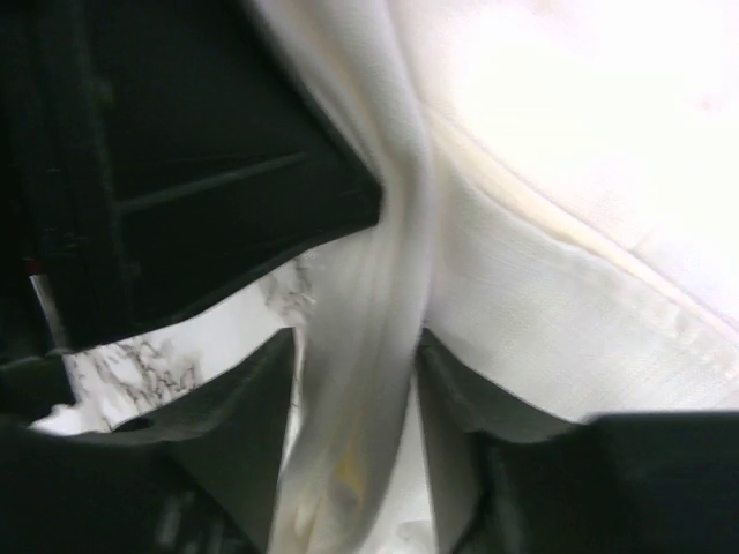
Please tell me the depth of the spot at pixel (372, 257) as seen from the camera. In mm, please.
~150 millimeters.
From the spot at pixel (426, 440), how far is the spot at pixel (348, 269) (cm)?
~6.1 centimeters.
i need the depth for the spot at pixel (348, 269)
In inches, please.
~6.1 inches.
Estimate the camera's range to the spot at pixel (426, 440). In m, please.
~0.121 meters.
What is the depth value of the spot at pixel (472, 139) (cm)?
~13.6 centimeters.
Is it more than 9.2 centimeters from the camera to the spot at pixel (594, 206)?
Yes.
